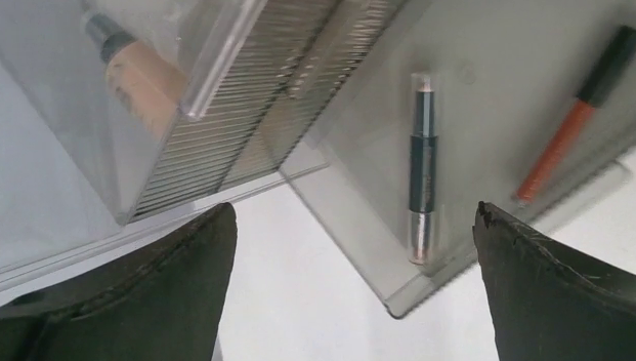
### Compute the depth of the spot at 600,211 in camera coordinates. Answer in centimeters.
22.4 centimeters.

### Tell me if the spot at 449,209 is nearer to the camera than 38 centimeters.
Yes.

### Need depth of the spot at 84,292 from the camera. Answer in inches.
3.2 inches.

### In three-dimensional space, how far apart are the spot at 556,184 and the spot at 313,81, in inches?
5.7 inches.

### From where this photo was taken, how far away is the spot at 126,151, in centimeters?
20.4 centimeters.

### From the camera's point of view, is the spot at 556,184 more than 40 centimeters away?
No.

